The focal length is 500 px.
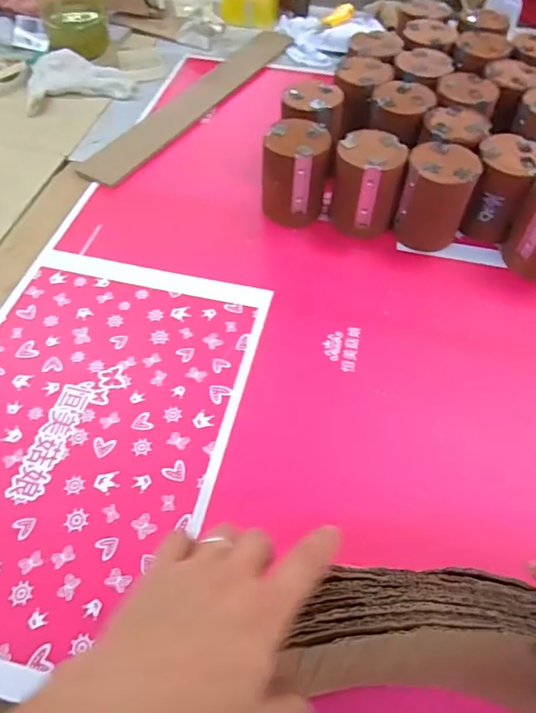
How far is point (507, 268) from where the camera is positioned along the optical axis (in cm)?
60.1

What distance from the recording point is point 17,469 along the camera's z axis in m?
0.45

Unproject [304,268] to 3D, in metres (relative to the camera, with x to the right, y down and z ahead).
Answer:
(0.043, -0.103, 0.589)

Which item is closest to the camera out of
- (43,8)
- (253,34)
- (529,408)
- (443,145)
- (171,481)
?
(171,481)

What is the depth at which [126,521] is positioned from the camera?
42.2 centimetres

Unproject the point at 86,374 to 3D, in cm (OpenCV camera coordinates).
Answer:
(-18.3, 1.8, 50.6)

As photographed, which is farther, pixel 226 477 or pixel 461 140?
pixel 461 140

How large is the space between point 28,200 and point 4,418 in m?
0.34

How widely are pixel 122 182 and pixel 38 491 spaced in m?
0.42

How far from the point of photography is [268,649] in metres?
0.25

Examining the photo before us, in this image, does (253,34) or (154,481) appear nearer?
(154,481)

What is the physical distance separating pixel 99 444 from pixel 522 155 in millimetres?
540

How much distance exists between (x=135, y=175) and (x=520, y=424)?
560 mm

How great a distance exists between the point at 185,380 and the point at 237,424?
74mm

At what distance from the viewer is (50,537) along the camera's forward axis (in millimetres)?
413

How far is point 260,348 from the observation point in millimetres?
528

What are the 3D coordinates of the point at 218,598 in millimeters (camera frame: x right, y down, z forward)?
(-25, 124, 257)

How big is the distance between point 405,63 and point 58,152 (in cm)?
49.9

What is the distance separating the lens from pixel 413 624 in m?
0.29

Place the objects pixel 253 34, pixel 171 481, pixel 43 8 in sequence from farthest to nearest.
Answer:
pixel 253 34
pixel 43 8
pixel 171 481

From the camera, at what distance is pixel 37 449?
458 mm

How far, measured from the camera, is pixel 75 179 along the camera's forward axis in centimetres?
67.8

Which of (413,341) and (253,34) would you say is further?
(253,34)
